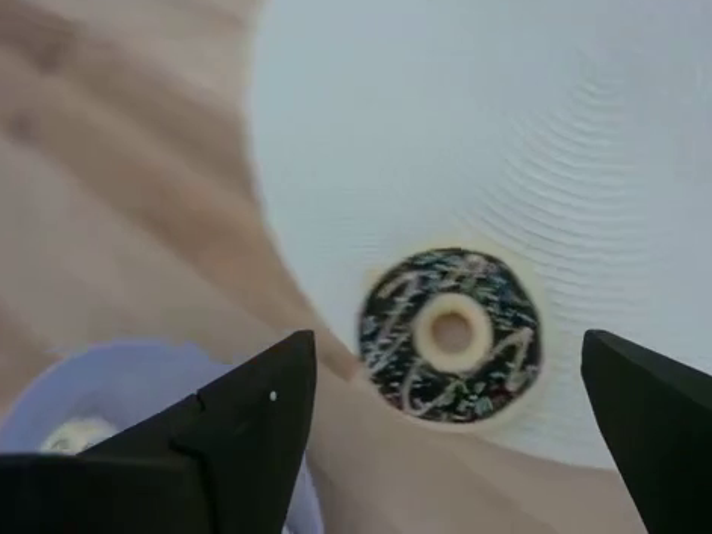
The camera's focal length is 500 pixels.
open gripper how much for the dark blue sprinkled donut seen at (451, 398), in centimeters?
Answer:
7.3 cm
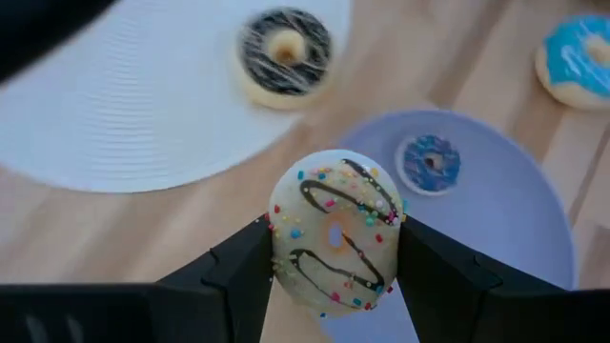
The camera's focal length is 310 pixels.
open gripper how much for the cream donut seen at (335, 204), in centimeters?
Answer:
3.9 cm
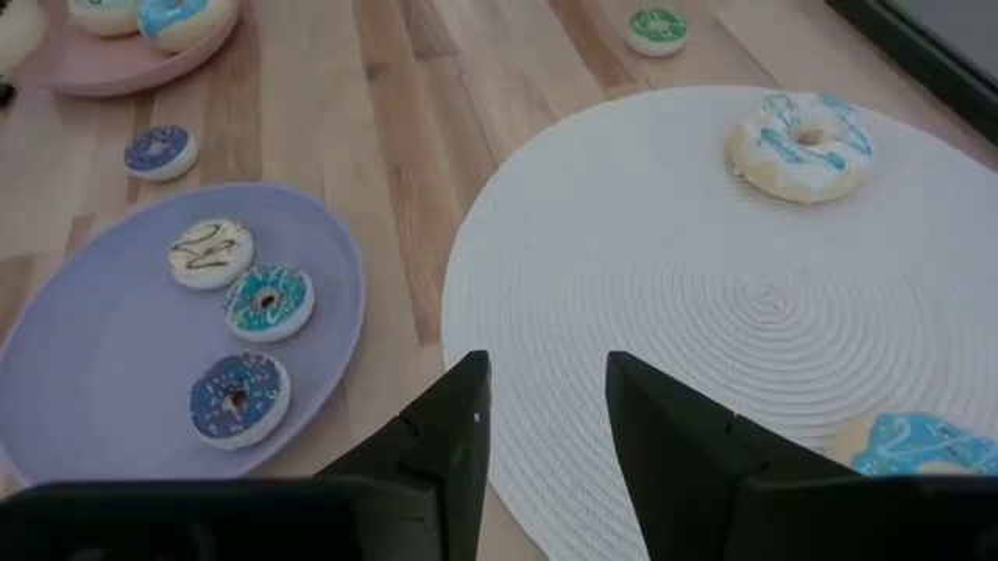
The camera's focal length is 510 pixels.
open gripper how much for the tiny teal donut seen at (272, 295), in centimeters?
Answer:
4.9 cm
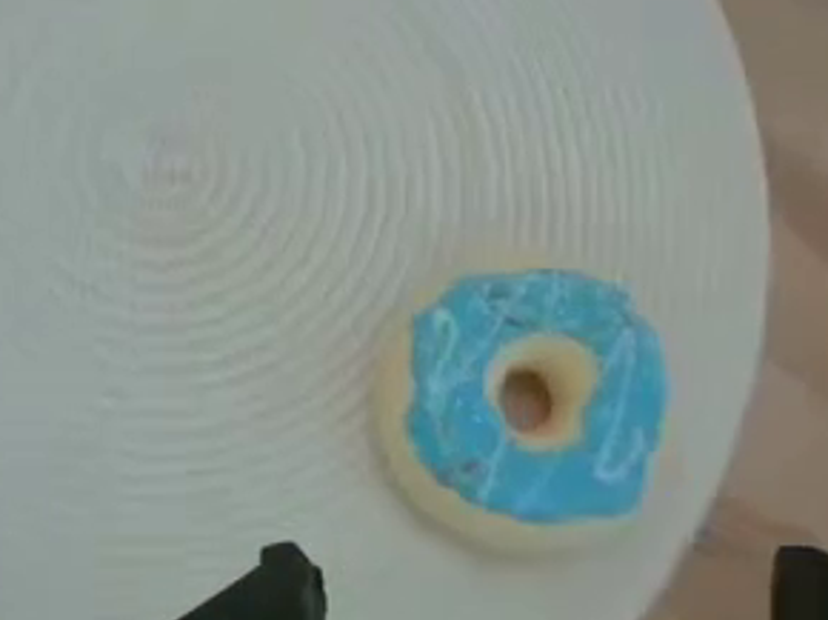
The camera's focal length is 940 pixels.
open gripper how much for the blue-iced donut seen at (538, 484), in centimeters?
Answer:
7.9 cm
